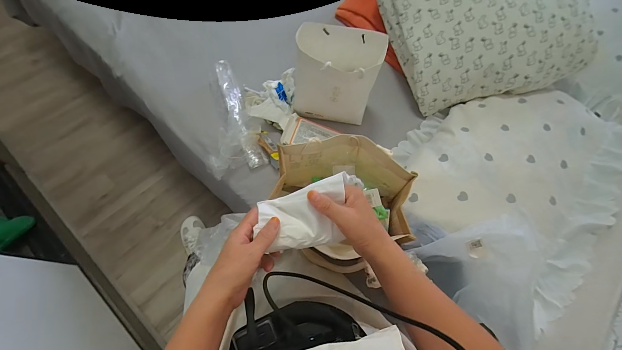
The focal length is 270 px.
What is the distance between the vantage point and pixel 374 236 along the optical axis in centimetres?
33.2

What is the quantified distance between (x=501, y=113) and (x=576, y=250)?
0.349 meters

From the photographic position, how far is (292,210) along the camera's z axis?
0.363 meters

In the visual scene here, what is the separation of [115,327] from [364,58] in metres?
1.041

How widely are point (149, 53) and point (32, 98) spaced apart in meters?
0.949

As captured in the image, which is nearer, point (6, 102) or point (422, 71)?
point (422, 71)

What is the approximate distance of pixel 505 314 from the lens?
0.407 m

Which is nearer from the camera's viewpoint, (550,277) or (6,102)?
(550,277)

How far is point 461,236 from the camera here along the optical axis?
1.607 feet

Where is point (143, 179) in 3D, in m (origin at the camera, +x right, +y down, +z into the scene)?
(-0.722, 0.019, 1.168)

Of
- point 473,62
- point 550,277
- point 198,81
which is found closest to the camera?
point 550,277

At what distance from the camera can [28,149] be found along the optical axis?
1.159 meters

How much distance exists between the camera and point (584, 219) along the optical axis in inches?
23.05

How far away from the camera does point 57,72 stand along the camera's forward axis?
1.347 meters

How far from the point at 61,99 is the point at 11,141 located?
269 mm

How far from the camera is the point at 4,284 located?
2.002 ft

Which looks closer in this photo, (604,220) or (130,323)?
(604,220)

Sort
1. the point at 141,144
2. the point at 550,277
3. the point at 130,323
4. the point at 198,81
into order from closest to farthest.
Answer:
the point at 550,277 < the point at 198,81 < the point at 130,323 < the point at 141,144

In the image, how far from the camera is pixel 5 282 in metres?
0.612

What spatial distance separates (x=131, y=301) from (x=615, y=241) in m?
1.358

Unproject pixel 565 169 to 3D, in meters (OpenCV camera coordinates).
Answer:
(0.603, -0.012, 0.641)

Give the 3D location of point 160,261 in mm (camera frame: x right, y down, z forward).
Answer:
(-589, 336, 1058)

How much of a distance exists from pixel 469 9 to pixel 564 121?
0.367 metres
